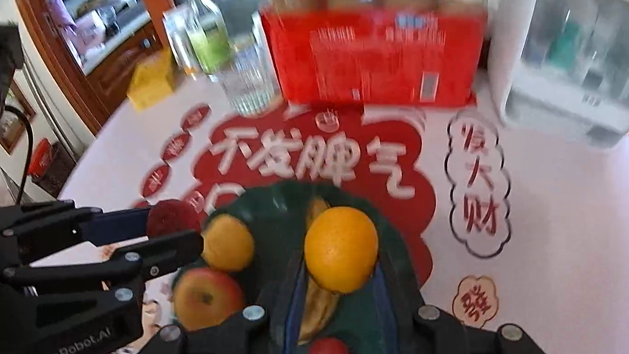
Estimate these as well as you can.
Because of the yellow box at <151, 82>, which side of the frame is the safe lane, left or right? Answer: Right.
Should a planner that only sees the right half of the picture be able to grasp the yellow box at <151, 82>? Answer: No.
